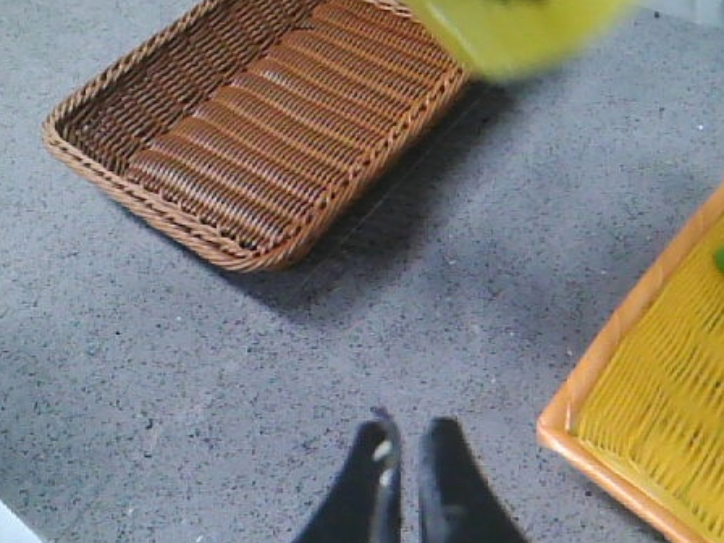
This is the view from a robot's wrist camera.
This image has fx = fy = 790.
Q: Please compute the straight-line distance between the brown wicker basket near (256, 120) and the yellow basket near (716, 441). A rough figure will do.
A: 41 centimeters or so.
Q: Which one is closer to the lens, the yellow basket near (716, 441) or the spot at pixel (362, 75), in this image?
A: It looks like the yellow basket near (716, 441) is nearer.
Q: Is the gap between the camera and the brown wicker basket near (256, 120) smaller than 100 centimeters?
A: yep
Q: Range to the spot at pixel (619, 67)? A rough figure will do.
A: Close to 64 centimeters.
